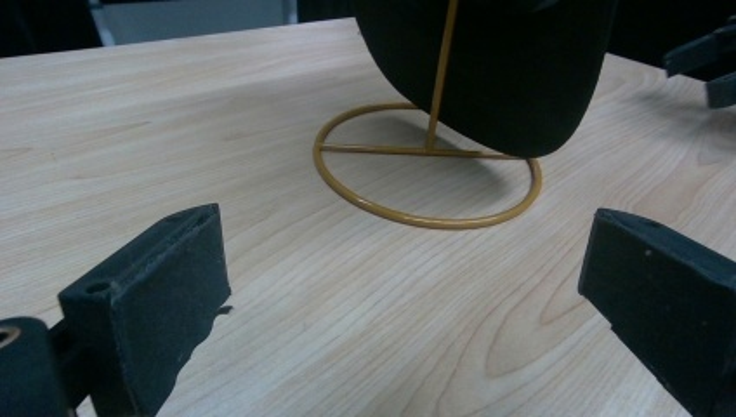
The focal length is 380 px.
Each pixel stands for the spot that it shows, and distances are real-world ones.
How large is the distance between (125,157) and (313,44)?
0.943 feet

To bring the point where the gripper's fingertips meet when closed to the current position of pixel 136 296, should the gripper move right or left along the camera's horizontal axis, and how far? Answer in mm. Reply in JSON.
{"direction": "left", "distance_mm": 46}

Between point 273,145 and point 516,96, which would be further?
point 273,145

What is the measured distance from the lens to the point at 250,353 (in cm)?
14.7

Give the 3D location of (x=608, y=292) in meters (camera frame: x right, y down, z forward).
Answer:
(0.054, 0.019, 0.084)

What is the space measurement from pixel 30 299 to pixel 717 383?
22.3cm

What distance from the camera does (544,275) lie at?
18.9 cm

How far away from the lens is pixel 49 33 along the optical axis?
1.593 m

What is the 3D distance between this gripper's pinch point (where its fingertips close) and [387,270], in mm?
74

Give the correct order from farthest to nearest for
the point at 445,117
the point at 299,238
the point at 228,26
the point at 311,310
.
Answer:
the point at 228,26, the point at 445,117, the point at 299,238, the point at 311,310

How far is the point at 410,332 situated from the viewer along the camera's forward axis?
15.9 centimetres

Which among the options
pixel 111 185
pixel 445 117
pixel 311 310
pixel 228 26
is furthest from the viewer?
pixel 228 26

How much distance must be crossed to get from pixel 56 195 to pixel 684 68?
0.520m

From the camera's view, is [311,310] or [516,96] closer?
[311,310]

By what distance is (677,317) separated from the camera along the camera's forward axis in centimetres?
6.7

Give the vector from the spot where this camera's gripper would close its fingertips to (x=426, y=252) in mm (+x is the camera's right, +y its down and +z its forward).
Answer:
(20, 15, 82)

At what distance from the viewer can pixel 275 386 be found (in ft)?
0.452

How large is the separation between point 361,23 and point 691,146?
293mm

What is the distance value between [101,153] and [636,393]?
316 mm

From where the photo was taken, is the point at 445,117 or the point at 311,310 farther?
the point at 445,117

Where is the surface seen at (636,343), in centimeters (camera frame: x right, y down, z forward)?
(5.5, 2.8, 7.7)

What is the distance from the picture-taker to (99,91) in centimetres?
31.7

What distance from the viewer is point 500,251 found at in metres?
0.201

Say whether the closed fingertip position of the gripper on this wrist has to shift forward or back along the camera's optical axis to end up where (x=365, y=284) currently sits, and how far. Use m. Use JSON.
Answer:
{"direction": "forward", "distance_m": 0.064}

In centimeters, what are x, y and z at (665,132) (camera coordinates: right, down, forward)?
(26.6, -6.8, 33.4)

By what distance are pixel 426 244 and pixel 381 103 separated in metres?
0.167

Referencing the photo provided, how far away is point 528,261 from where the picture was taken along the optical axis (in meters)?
0.196
